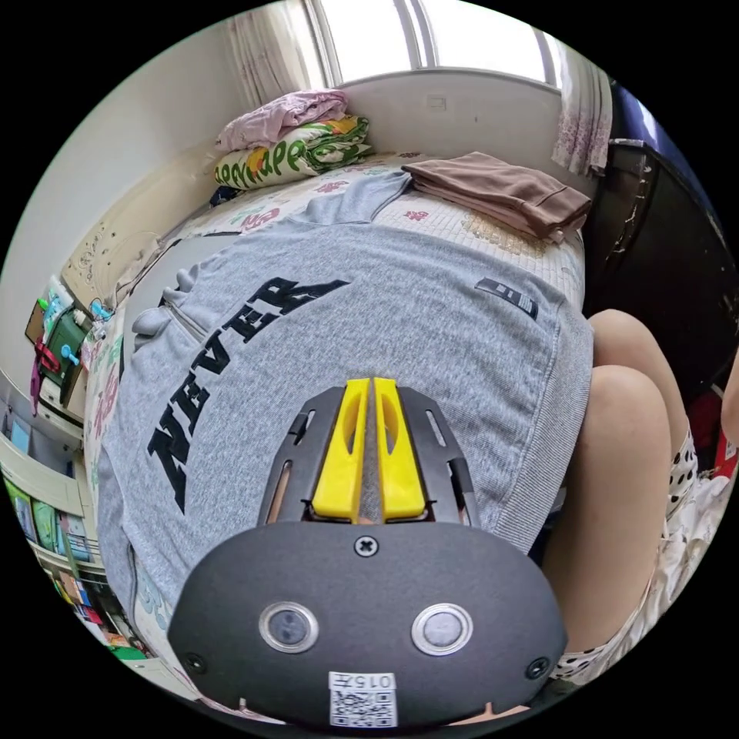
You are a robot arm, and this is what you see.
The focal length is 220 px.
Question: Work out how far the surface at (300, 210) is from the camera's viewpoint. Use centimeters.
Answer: 58.3 cm

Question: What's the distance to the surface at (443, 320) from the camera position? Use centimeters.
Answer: 26.2 cm

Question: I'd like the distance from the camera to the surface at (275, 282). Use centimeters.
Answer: 35.2 cm

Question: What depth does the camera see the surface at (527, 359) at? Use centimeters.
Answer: 22.0 cm

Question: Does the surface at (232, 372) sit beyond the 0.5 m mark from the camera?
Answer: no

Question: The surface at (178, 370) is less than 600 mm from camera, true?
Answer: yes

